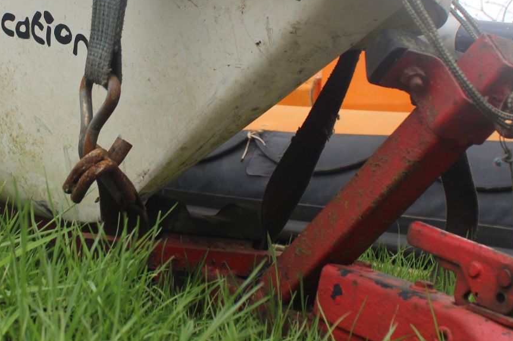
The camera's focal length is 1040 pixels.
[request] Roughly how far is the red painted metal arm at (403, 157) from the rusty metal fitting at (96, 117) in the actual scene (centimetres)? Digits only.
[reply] 42
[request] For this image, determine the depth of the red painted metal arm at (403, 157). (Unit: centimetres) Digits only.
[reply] 139
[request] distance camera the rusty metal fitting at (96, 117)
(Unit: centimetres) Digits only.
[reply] 136
